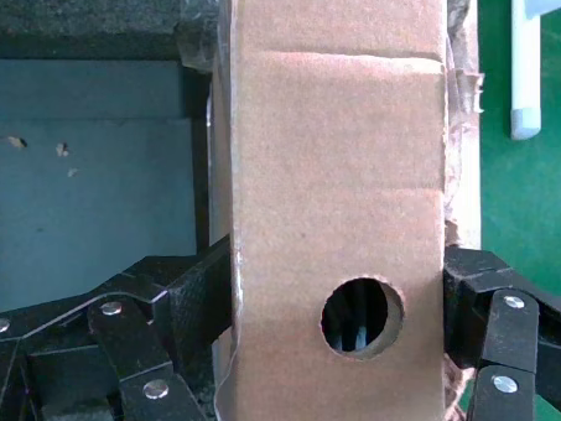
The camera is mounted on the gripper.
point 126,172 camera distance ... 39 cm.
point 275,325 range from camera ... 13 cm.
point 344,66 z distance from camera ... 13 cm.
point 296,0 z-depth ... 13 cm.
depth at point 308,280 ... 13 cm.
